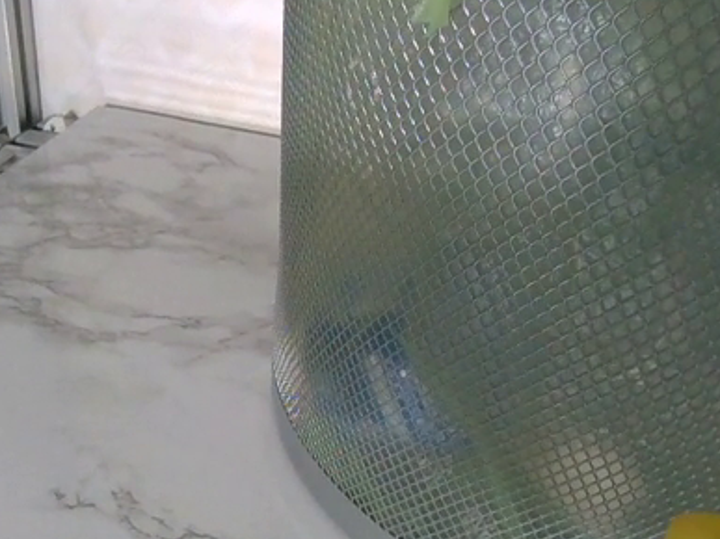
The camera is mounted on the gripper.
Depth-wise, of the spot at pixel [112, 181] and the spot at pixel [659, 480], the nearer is the spot at pixel [659, 480].
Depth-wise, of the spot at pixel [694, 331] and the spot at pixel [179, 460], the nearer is the spot at pixel [694, 331].
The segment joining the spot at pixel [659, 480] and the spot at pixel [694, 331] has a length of 4.0 cm.
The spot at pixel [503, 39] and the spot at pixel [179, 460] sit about 18.3 cm from each other.
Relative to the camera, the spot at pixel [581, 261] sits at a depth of 13.7 cm.
